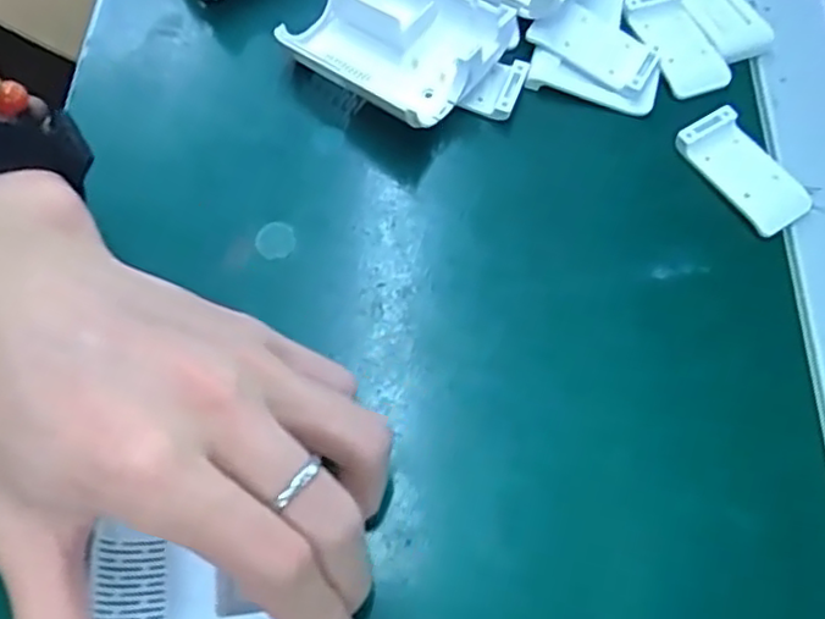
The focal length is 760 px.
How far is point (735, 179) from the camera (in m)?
0.307
